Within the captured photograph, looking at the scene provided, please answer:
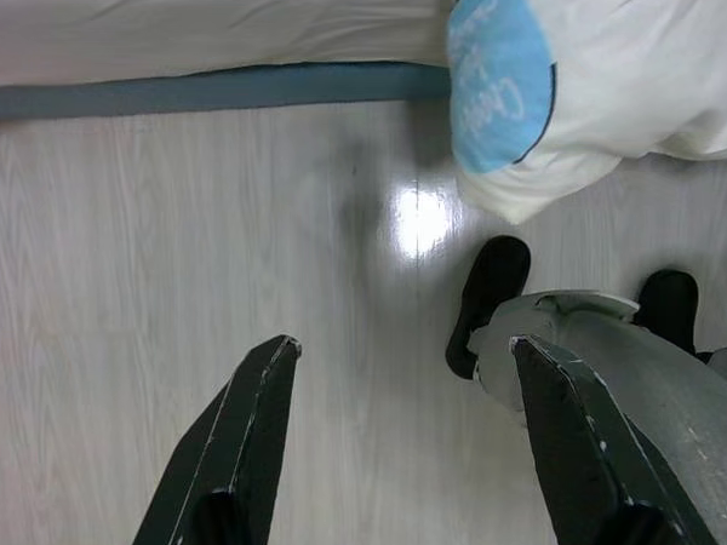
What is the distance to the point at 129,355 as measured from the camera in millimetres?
705

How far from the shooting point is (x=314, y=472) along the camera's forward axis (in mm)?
701

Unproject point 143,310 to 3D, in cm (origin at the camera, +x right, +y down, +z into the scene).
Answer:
(-30.6, 5.3, 69.1)

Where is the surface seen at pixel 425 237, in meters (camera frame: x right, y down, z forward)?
(0.081, -0.045, 0.640)

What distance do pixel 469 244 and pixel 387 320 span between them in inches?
5.82

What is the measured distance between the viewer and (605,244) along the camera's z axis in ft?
2.07

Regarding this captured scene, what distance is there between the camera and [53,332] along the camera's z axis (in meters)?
0.70

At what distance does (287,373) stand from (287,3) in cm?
29.7

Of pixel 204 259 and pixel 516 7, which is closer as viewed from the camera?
pixel 516 7

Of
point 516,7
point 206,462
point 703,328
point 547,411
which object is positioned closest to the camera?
point 206,462

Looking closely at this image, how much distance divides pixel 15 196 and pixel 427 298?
0.58 metres

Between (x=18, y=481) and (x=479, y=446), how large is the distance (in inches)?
27.07

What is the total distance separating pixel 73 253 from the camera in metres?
0.68

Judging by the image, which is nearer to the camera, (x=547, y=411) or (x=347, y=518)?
(x=547, y=411)

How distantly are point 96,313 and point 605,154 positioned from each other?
2.209 ft

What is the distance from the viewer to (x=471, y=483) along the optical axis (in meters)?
0.68

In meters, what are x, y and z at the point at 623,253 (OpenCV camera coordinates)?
(0.336, -0.024, 0.629)

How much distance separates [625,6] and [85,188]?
665 mm

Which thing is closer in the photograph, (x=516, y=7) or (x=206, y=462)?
(x=206, y=462)

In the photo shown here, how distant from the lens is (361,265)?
0.66 m

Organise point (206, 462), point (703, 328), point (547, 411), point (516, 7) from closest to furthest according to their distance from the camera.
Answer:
point (206, 462) → point (547, 411) → point (516, 7) → point (703, 328)

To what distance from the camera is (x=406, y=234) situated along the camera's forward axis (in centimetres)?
64.4

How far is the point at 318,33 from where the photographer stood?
366mm
